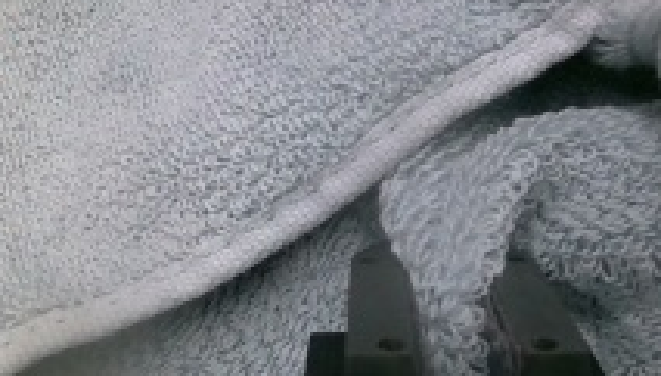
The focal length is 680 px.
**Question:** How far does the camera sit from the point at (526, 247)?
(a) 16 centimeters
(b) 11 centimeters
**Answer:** (b)

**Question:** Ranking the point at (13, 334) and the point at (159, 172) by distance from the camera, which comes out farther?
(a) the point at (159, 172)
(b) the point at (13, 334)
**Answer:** (a)

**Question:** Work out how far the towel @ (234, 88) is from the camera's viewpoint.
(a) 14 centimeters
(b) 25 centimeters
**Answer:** (a)

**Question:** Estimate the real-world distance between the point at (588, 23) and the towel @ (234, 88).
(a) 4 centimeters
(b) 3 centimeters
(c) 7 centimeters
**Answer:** (c)

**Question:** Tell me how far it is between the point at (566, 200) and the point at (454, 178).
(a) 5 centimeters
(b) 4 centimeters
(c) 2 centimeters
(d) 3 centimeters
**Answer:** (c)

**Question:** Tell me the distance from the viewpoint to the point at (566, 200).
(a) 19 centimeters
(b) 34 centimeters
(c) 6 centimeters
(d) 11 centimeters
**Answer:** (d)

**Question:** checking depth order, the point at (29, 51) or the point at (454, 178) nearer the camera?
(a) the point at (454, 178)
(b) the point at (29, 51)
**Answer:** (a)

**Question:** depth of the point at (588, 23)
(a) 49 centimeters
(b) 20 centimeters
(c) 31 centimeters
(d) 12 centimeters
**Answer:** (d)

